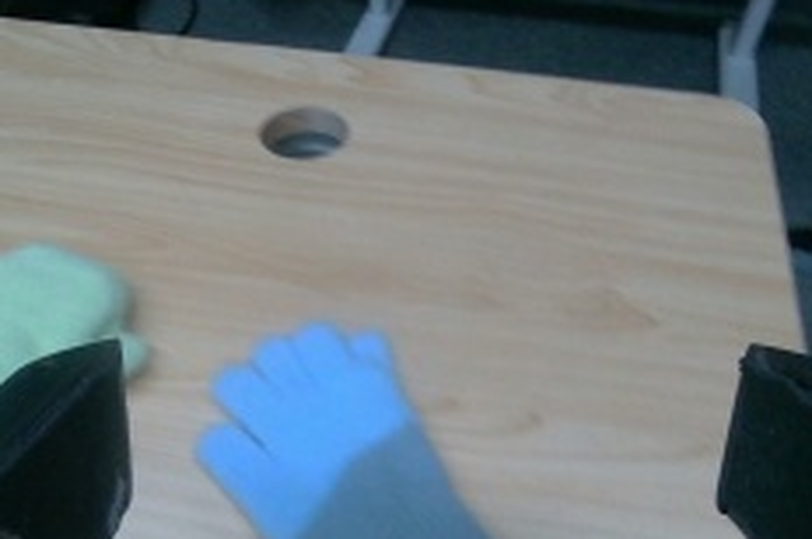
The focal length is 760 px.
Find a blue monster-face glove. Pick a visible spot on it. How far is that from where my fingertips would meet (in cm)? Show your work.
Where the fingertips would meet: at (408, 408), depth ≈ 11.2 cm
Blue monster-face glove: at (320, 460), depth ≈ 27.7 cm
Forward = object depth − fingertip depth = 27.7 − 11.2 = 16.5 cm
Right of the fingertips ≈ -1.9 cm
Down from the fingertips ≈ 3.1 cm
Straight-line distance = √(forward² + right² + down²) = √(16.5² + (-1.9)² + 3.1²) = 16.9 cm
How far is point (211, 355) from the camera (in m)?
0.323
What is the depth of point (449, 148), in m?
0.411
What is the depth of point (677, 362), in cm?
31.5
